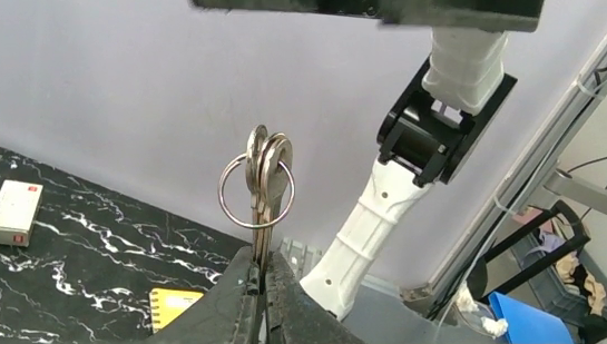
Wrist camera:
Input: Of the two, the spot at (412, 114) and the spot at (588, 274), which is closest to the camera?
Output: the spot at (412, 114)
Input: Is the spot at (418, 303) less than 40cm out from the lens?
Output: no
Input: Say the depth of the spot at (285, 59).
Output: 73.8cm
Input: How far back from the lens is the spot at (123, 262)?
Output: 70.8cm
Input: Tell me the distance from the viewpoint to the spot at (18, 84).
Output: 80.1cm
